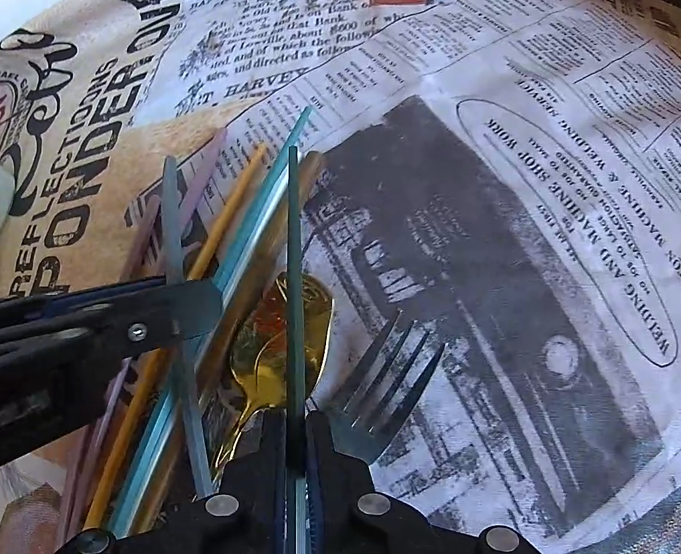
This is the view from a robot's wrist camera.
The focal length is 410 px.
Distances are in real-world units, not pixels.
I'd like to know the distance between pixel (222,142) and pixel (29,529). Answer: 23.0 centimetres
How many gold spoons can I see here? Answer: One
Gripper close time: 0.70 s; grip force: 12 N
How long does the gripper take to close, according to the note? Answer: 0.70 s
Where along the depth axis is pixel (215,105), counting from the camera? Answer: 20.5 centimetres
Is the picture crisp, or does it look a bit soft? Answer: It looks a bit soft and grainy, though the main objects are still easy to make out.
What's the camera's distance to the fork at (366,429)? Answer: 12.8 centimetres
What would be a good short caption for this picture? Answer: Gripper over colorful sticks and cutlery
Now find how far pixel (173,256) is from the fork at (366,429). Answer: 10.0 centimetres
